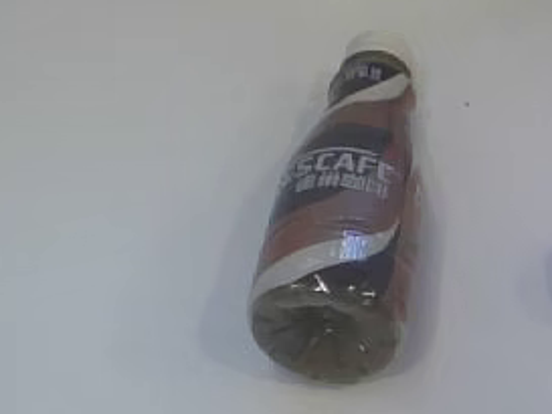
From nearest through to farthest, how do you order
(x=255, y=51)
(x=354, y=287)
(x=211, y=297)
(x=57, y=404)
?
(x=354, y=287) < (x=57, y=404) < (x=211, y=297) < (x=255, y=51)

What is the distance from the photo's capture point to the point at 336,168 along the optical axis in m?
0.36

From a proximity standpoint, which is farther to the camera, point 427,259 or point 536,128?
point 536,128

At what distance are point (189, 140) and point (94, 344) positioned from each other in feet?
0.37

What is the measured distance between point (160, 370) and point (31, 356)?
52 mm

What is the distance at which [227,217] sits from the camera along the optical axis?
42.6 cm

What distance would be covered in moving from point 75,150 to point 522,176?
0.657 ft

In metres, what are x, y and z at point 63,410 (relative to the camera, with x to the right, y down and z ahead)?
(-0.080, 0.077, 0.370)

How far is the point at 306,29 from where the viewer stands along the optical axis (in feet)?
1.64

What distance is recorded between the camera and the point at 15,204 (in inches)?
17.22

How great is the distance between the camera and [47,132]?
0.47 m

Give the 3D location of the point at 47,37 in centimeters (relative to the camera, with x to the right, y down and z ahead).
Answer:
(-11.5, -8.6, 50.9)

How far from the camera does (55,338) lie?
0.39 m

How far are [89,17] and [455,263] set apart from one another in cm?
23.7

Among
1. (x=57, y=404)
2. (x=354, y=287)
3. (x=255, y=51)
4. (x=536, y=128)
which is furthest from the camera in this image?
(x=255, y=51)

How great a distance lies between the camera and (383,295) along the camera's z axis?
0.33 m

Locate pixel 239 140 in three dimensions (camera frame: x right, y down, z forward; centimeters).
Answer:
(-1.7, -3.0, 45.5)

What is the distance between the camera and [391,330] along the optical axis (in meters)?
0.34

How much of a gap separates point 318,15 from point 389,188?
17.3 centimetres

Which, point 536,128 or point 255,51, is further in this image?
point 255,51

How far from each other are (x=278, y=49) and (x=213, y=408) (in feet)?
0.65

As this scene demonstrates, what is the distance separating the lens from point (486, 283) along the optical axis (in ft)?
1.30
